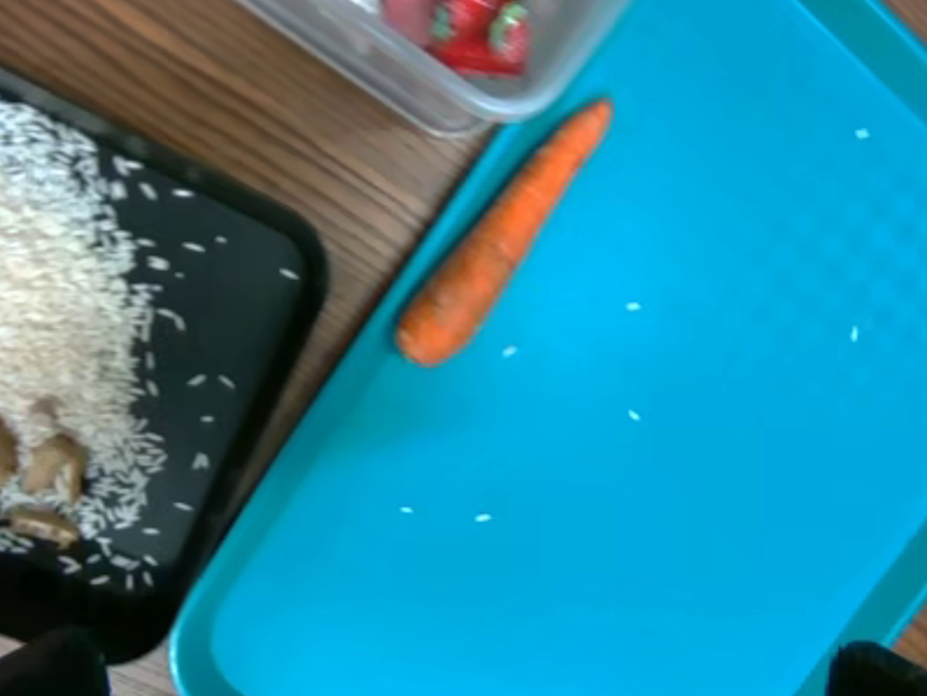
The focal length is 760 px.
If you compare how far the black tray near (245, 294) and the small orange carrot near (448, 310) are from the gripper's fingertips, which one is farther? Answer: black tray
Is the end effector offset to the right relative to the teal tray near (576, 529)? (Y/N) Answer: N
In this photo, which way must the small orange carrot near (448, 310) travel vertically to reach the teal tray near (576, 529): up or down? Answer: down
